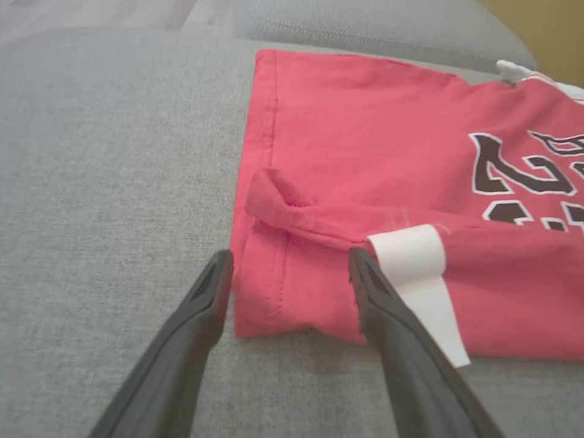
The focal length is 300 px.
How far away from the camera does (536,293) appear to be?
0.423ft

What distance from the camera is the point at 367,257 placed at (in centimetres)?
9.8

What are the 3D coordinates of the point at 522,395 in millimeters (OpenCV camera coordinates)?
(94, 72, 115)

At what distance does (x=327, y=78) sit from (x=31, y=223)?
0.701 feet

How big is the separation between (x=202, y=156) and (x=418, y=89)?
185 millimetres

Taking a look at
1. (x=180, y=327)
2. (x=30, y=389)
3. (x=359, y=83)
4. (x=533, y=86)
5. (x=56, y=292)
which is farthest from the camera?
(x=533, y=86)

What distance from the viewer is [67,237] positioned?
0.432 feet

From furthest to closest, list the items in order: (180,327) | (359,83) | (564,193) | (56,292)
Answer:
(359,83)
(564,193)
(56,292)
(180,327)

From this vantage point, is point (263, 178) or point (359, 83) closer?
point (263, 178)

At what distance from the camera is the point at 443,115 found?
0.719ft

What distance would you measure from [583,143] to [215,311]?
11.77 inches

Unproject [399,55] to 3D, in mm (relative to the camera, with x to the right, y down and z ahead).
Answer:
(172, -263, 483)

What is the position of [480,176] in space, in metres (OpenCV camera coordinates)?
(0.116, -0.026, 0.183)

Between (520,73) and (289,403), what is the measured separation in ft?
1.244

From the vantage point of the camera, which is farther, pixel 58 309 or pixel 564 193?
pixel 564 193

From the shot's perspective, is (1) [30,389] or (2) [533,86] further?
(2) [533,86]

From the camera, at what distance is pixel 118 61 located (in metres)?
0.242

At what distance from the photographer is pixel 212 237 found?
0.140 metres

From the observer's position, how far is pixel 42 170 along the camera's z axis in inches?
6.13

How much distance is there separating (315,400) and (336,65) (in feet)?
0.790

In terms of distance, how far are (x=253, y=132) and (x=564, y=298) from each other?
0.178 metres

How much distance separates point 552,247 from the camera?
12.6 cm

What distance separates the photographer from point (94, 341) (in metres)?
0.108
